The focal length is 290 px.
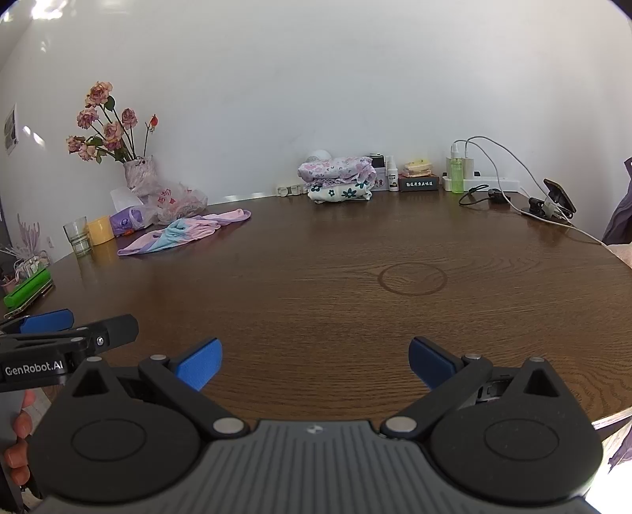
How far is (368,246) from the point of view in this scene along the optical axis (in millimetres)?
421

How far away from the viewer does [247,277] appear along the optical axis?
37.8 cm

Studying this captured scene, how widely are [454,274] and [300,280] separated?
0.596ft

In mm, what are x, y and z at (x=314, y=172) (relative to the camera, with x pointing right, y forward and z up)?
(-7, 654, 219)

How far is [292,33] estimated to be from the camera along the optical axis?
691 millimetres

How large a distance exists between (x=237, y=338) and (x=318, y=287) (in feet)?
0.365

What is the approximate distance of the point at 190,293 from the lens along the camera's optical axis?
1.171ft

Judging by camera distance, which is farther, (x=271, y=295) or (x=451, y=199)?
(x=451, y=199)

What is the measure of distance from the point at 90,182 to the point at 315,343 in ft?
4.878

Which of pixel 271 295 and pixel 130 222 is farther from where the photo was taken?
pixel 130 222

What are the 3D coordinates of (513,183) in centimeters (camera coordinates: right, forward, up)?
(52.8, 64.1, 22.7)

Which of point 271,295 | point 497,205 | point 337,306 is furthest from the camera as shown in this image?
point 497,205

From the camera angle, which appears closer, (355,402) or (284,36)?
(355,402)

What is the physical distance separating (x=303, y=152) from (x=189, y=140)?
43.5 cm

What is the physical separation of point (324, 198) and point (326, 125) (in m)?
0.293

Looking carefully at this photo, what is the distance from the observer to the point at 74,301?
1.271ft

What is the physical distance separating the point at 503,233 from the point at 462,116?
49.6 cm

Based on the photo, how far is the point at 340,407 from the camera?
0.177 m

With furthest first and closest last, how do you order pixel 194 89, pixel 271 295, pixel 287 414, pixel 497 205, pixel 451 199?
pixel 194 89
pixel 451 199
pixel 497 205
pixel 271 295
pixel 287 414

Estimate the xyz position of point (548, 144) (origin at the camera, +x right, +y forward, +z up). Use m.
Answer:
(0.713, 0.639, 0.380)

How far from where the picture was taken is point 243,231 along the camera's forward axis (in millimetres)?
586

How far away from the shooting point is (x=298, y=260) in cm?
40.6

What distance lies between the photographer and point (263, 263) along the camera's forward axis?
416mm
